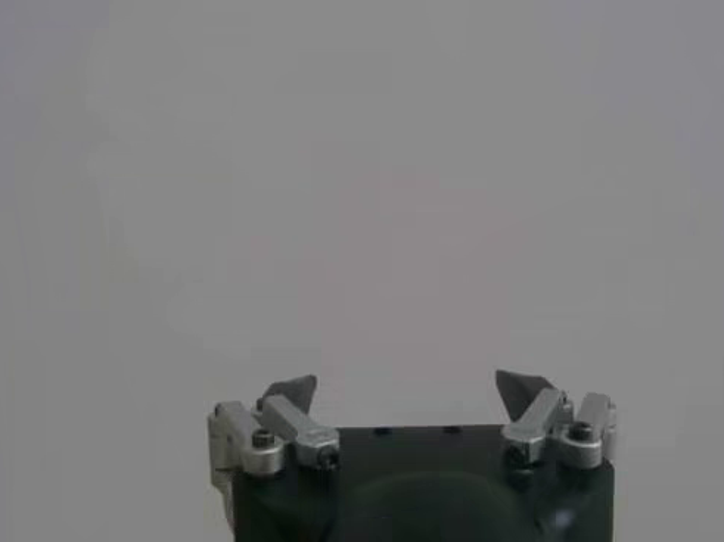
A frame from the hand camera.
**What's the distance from my viewpoint to point <535, 264>? Tell me briefly.**
The camera is 45.3 cm from point <535, 264>.

**How long would a straight line from point <419, 498> to point <628, 405> be? Tell me briefly.**
They're about 35.8 cm apart.

**Let me know whether point <419, 498> is farther from the camera than 30 cm.**
no

**Could you work out the distance between point <565, 236> and point <531, 242>? Tell me briefly.**
Close to 3.2 cm.

**I want to know how far point <471, 393> is from the camera. Tell me briefly.**
Maybe 43.8 cm.

**From where this photo was taken, how far away is point <628, 405>? Tell me briefly.**
Estimated at 40.7 cm.

